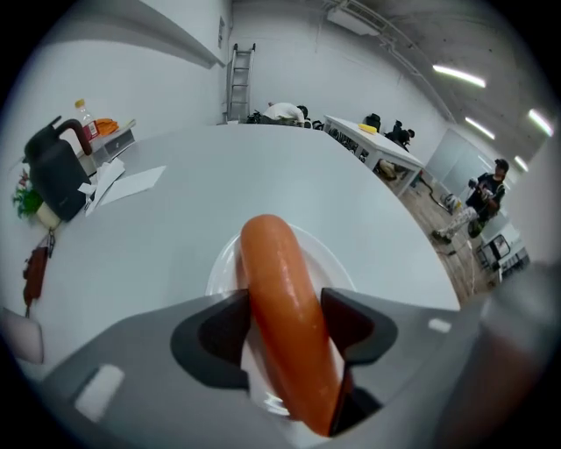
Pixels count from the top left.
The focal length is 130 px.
Point to the orange sausage, then give the depth in mm. Don't guess: give "NOT_FOUND" if it isn't shown.
(x=280, y=306), 85 mm
is point (x=344, y=257) more distant from the lens than the small white plate at (x=223, y=268)
True or false? Don't guess: give "NOT_FOUND" if it isn't shown.
True.
I need to know if point (x=268, y=291) is closer than 46 mm to the camera. True or false?
False.
